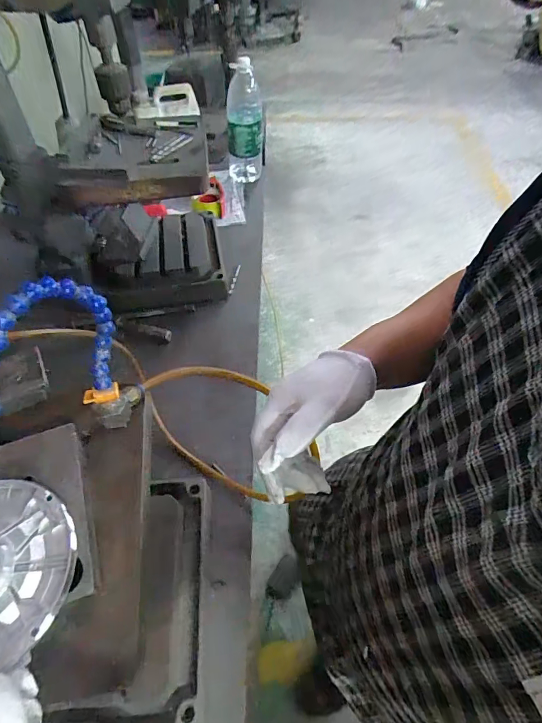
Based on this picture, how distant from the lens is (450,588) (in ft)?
0.789

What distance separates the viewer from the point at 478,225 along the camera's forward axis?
2.131 m

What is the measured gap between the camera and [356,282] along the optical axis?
1.976 meters

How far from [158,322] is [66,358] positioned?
44.6 cm

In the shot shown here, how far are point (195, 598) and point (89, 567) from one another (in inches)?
12.05

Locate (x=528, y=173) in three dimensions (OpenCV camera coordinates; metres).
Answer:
(1.333, -0.982, 2.152)

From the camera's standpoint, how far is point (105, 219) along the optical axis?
88.7 centimetres

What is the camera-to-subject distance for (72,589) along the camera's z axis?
30.6 centimetres

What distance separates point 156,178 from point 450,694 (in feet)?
2.466

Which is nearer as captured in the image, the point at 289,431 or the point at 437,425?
the point at 437,425

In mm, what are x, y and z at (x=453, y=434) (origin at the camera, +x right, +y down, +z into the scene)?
(117, 46, 270)

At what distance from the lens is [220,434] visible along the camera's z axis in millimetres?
787

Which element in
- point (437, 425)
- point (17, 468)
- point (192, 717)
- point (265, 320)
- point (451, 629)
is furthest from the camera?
point (265, 320)

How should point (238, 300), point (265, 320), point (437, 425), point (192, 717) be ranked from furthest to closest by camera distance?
1. point (265, 320)
2. point (238, 300)
3. point (192, 717)
4. point (437, 425)

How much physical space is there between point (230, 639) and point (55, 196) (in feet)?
2.720

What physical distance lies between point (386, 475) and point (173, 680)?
1.327ft

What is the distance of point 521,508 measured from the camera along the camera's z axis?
20.2cm

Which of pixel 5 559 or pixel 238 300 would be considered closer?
pixel 5 559

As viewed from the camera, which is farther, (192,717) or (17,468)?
(192,717)

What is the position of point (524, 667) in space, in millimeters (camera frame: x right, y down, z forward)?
(117, 141, 198)

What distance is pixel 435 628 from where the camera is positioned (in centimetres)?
25.4

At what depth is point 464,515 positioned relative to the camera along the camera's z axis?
240 mm

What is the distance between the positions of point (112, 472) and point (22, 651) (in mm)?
139
